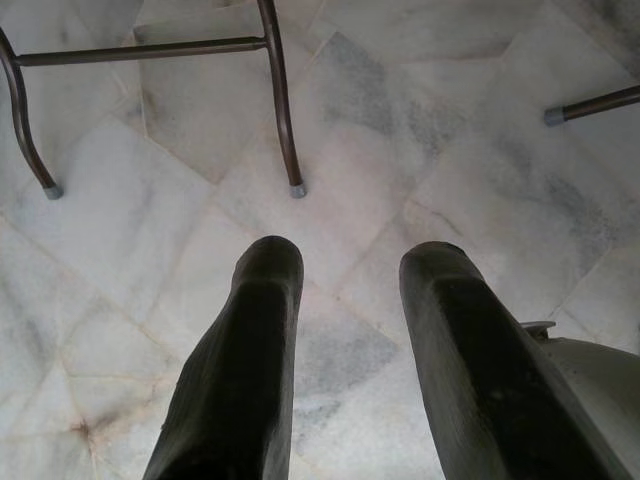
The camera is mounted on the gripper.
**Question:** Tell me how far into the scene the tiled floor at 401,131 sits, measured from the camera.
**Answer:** 0.692 meters

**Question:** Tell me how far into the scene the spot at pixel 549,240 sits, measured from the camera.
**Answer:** 0.656 meters

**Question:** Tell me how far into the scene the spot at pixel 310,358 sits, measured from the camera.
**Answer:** 0.698 meters

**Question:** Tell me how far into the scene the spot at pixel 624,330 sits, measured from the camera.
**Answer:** 0.637 meters

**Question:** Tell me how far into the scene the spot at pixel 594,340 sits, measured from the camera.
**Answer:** 0.640 meters

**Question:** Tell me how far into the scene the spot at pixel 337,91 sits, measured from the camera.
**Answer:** 0.708 meters

